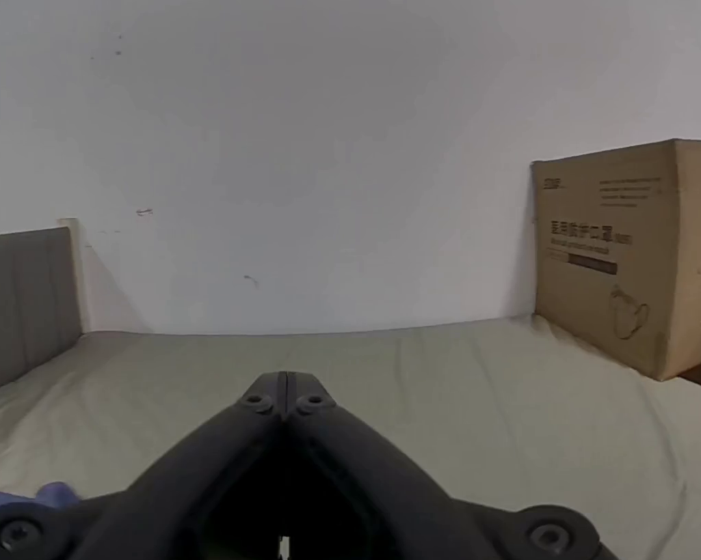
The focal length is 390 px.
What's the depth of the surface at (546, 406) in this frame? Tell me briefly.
Its depth is about 68.0 centimeters.
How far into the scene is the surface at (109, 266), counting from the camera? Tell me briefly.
The camera is 111.5 centimeters from the surface at (109, 266).
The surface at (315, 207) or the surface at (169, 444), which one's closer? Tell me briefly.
the surface at (169, 444)
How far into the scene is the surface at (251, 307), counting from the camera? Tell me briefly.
It's roughly 118.7 centimeters from the lens.
